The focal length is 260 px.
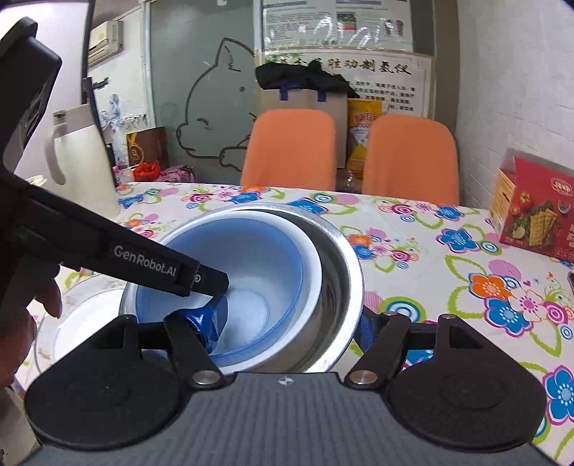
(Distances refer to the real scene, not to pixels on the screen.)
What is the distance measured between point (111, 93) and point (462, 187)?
254.2cm

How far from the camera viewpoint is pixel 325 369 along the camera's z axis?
0.308 ft

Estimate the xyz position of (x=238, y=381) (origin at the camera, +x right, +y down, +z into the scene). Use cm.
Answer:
(-1.1, 3.4, 5.5)

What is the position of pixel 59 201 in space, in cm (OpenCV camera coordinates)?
(-7.2, -1.0, 6.1)

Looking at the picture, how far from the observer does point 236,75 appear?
137.7 cm

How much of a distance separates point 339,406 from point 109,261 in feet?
0.28

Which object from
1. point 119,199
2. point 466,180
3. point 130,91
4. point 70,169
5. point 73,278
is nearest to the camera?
point 73,278

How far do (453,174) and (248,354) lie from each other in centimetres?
102.7

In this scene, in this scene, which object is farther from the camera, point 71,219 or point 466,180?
point 466,180

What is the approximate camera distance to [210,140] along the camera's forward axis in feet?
5.38

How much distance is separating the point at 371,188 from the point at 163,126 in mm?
1482

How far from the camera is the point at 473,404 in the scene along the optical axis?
0.04 metres

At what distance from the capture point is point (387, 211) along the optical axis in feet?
1.62

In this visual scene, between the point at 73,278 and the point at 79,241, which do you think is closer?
the point at 79,241

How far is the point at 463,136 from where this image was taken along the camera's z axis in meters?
1.05

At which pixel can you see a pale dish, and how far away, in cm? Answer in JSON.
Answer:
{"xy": [83, 323], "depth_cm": 23.2}

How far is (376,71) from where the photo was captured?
3.751 ft

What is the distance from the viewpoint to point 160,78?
1482mm
